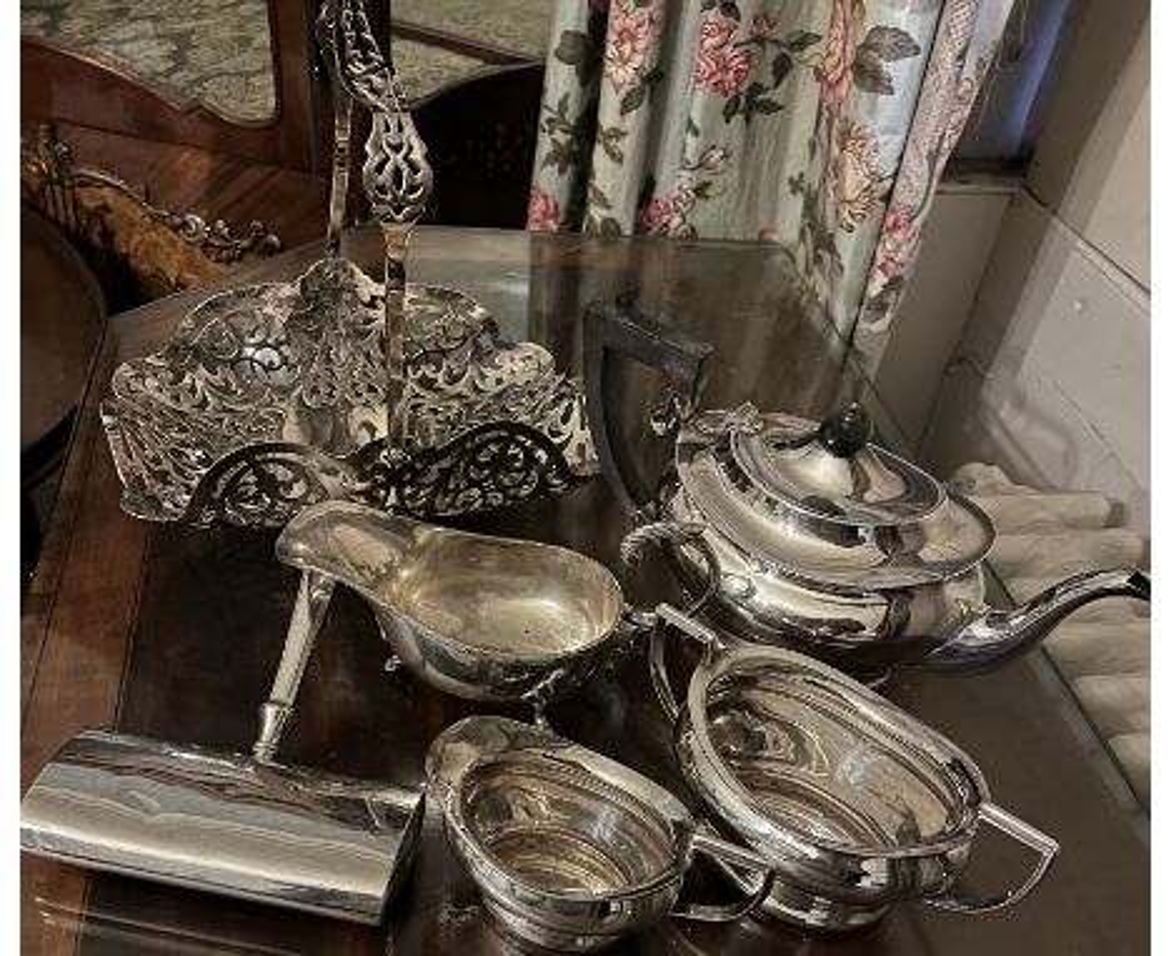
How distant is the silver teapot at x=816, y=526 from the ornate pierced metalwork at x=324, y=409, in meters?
around 0.308 meters
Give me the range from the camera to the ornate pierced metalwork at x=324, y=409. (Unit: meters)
around 0.978 meters
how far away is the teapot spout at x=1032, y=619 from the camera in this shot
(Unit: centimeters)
around 79.1 centimeters
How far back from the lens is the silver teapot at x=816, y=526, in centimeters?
around 79.1 centimeters
